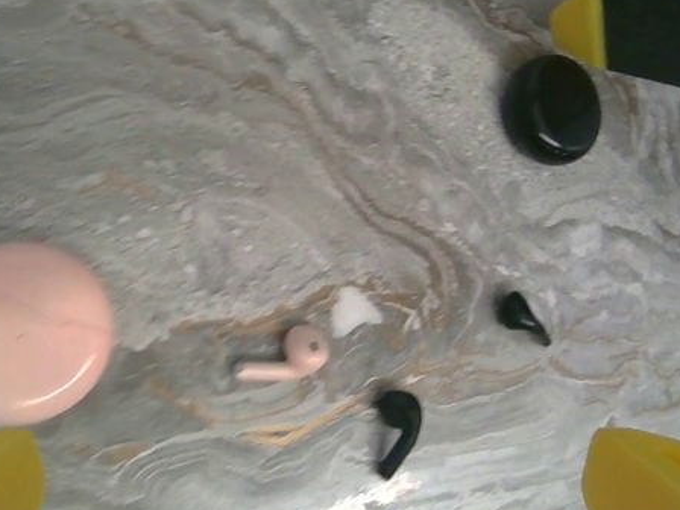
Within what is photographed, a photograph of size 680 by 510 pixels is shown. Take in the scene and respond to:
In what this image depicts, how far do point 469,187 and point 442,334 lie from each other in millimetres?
64

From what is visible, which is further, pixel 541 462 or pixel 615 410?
pixel 615 410

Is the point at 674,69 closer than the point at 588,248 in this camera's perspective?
Yes

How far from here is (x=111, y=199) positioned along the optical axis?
0.18 m

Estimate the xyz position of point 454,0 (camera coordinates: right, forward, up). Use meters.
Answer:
(0.050, 0.261, 0.112)

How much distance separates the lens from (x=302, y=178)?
0.22 metres

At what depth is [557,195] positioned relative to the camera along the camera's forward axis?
28.5 centimetres

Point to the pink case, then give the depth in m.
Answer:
(15, 331), 0.152 m

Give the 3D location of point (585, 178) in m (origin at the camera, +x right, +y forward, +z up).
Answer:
(0.118, 0.295, 0.037)

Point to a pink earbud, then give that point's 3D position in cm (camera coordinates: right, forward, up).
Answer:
(302, 351), at (-1.3, 20.5, -3.3)

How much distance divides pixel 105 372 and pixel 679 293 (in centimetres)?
29.1

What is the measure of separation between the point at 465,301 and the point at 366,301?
0.05 metres

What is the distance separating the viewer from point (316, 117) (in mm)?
223

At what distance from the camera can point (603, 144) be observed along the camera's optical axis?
303 millimetres

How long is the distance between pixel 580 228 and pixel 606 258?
2.3cm

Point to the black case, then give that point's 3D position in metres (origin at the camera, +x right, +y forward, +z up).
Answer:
(553,108), at (0.091, 0.258, 0.063)

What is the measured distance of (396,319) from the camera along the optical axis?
23.6 cm

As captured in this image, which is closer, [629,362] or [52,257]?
[52,257]

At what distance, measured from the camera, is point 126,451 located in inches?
7.20

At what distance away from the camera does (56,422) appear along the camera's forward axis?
17.3 centimetres
